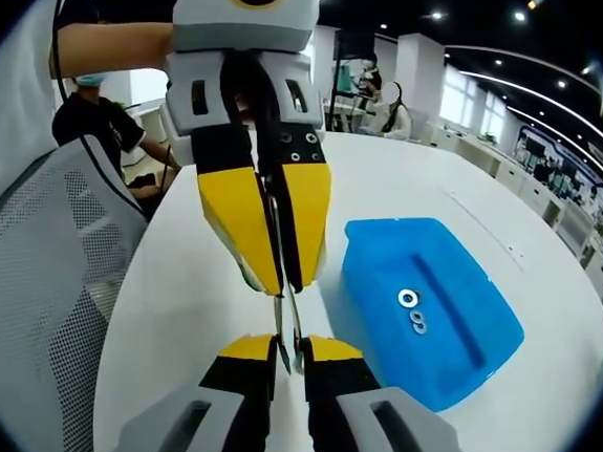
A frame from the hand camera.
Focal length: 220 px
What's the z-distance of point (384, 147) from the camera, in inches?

about 27.4 inches

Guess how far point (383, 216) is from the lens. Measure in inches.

about 12.3 inches

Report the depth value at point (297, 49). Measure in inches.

about 4.0 inches

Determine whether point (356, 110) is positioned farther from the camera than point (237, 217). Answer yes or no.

yes

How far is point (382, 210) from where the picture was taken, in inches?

about 13.0 inches

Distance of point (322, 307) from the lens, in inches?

about 7.1 inches

